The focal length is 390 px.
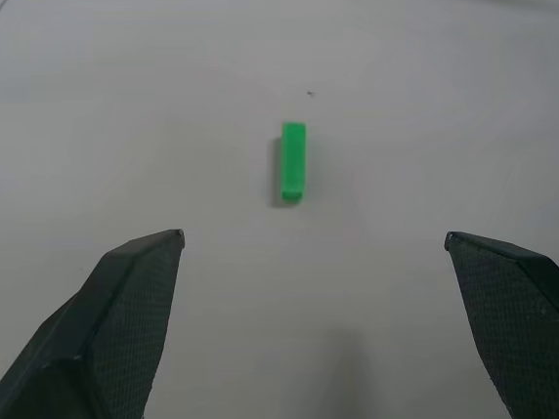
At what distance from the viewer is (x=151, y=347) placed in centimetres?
7.7

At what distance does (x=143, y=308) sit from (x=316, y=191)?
0.324ft

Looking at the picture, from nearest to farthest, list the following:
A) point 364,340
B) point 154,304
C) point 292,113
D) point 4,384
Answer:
1. point 4,384
2. point 154,304
3. point 364,340
4. point 292,113

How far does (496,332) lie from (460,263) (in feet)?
0.066

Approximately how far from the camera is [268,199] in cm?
15.7

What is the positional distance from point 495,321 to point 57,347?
0.267ft

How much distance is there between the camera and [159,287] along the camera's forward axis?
83 millimetres

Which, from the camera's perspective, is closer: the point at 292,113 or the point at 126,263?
the point at 126,263

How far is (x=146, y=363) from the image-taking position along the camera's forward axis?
7.4 centimetres

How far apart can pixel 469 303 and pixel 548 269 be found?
0.076 feet

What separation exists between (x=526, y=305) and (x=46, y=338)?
0.082 m

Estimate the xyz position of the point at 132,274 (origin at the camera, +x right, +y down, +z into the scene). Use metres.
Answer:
(-0.027, 0.012, 0.070)

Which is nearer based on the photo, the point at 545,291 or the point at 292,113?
the point at 545,291

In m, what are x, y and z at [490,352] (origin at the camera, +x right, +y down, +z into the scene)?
(0.045, 0.031, 0.081)

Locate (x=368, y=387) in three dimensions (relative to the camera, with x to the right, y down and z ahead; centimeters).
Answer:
(2.7, 5.4, 11.5)

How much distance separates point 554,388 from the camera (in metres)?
0.062

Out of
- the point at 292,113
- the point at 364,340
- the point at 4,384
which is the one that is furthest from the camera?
the point at 292,113

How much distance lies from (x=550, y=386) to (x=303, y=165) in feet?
0.356

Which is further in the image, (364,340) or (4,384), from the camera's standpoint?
(364,340)

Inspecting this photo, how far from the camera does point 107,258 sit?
7.4 centimetres

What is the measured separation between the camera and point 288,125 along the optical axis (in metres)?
0.161

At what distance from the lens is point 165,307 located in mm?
87

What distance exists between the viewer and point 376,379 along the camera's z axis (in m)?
0.115
